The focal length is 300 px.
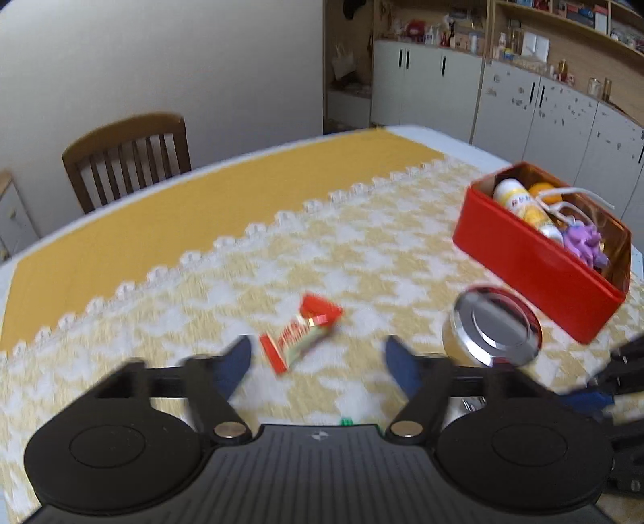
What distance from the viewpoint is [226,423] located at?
0.200 feet

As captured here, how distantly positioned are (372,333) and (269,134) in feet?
3.749

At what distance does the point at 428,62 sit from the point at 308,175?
83.44 inches

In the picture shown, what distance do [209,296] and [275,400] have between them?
10.4 cm

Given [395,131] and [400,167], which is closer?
[400,167]

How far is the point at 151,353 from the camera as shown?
0.189 m

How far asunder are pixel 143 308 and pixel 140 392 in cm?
17.3

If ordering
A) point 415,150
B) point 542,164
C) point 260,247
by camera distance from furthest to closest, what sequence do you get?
point 542,164, point 415,150, point 260,247

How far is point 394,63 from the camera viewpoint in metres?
1.963

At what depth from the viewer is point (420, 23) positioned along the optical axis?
1.821 metres

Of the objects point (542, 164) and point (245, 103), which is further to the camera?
point (542, 164)

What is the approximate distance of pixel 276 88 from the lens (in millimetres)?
1041

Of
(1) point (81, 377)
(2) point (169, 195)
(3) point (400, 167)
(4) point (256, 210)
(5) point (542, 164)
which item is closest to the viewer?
(1) point (81, 377)

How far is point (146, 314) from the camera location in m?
0.214

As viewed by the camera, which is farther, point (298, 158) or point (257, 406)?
point (298, 158)

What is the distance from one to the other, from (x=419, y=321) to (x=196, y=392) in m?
0.178

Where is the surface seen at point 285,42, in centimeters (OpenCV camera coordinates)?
(-13.1, -88.3, 93.2)

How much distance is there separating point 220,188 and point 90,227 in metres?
0.187

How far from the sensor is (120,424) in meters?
0.053

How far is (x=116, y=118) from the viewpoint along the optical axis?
0.725 meters

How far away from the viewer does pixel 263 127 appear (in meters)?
1.113

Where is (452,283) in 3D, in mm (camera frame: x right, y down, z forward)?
(115, 12, 243)

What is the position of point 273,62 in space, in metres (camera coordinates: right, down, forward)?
(-0.178, -0.797, 0.959)
